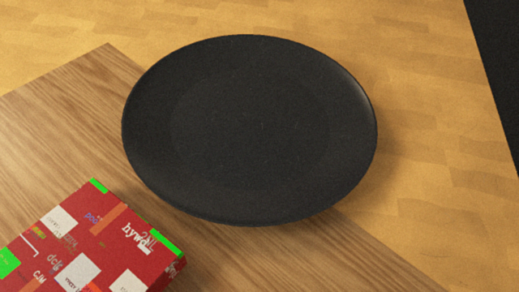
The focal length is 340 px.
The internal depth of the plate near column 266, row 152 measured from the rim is 1.9 centimeters.
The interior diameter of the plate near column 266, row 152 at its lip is 25.5 centimeters.
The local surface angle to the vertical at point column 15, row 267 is 90 degrees.
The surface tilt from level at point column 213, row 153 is 0 degrees.
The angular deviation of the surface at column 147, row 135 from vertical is 68 degrees.
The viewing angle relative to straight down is 37 degrees.
